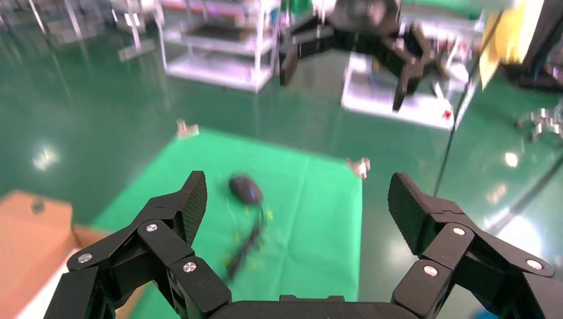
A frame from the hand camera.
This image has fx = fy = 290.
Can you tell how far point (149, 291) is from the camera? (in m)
0.533
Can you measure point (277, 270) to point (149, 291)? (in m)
0.245
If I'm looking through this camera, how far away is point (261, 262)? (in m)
0.600
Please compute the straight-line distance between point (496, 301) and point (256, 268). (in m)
0.532
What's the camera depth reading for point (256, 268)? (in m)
0.586
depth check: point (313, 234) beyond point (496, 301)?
yes
